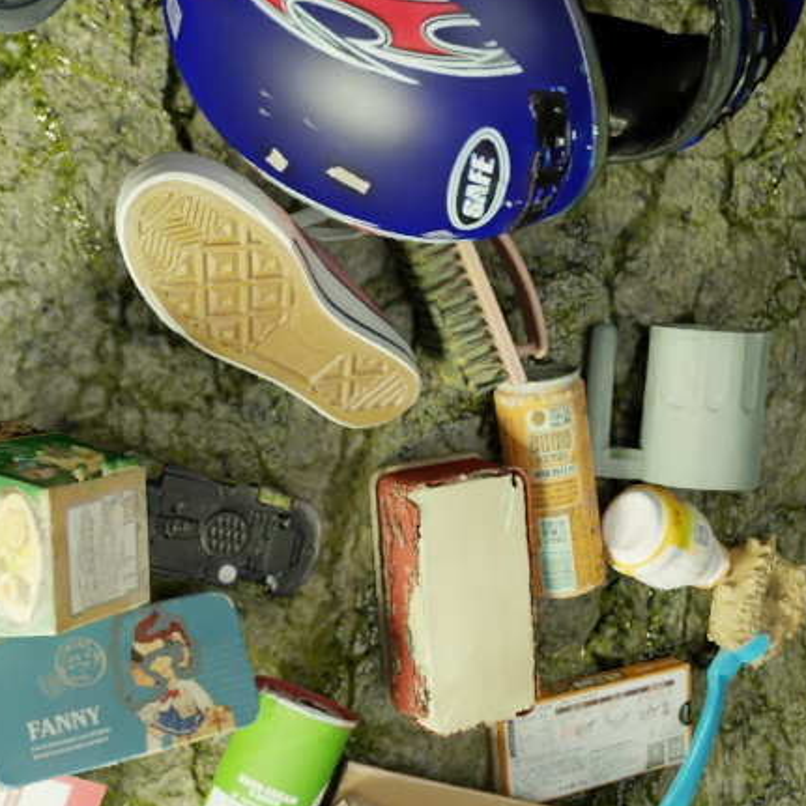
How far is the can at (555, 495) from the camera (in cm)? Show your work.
Edges: (535, 363), (563, 599)
Physical size: about 15.4 cm
Size in the image = sqrt((563 - 535)^2 + (599 - 363)^2) = 238 px
Focal length: about 1720 px
Distance = focal length * physical size / size in the image = 1720 * 15.4 / 238 = 111.3 cm
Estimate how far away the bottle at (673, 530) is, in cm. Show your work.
Edges: (604, 545), (723, 545)
Physical size: about 8.1 cm
Size in the image = 723 - 604 = 119 px
Distance = focal length * physical size / size in the image = 1720 * 8.1 / 119 = 117.1 cm
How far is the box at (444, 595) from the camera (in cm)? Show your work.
Edges: (446, 457), (466, 731)
Physical size: about 17.5 cm
Size in the image = sqrt((466 - 446)^2 + (731 - 457)^2) = 275 px
Distance = focal length * physical size / size in the image = 1720 * 17.5 / 275 = 109.5 cm
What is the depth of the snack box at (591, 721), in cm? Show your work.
Edges: (492, 760), (689, 703)
Physical size: about 14.3 cm
Size in the image = sqrt((689 - 492)^2 + (760 - 703)^2) = 205 px
Distance = focal length * physical size / size in the image = 1720 * 14.3 / 205 = 120.0 cm
